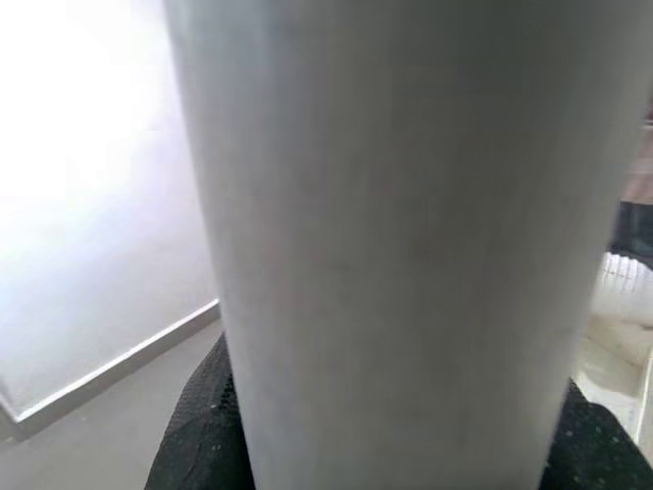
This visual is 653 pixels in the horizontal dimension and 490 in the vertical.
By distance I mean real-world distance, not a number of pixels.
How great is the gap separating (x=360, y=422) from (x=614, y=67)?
64 millimetres

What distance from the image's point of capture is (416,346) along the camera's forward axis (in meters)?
0.06

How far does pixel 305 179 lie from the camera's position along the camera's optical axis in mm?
58

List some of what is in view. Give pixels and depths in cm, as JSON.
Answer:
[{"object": "leg", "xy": [398, 235], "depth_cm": 5.9}]

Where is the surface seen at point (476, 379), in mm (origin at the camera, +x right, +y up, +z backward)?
(24, -22, -63)

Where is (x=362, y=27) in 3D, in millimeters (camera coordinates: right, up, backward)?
(5, 27, -54)

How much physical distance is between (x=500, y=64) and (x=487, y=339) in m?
0.04

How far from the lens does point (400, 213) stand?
59 mm

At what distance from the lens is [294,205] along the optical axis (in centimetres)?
5.9

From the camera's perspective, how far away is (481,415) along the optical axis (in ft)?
0.21

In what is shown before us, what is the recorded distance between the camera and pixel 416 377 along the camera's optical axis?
0.205 feet

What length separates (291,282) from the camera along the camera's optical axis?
0.06 meters

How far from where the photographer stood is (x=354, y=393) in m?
0.06

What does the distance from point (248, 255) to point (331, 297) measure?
0.046 feet
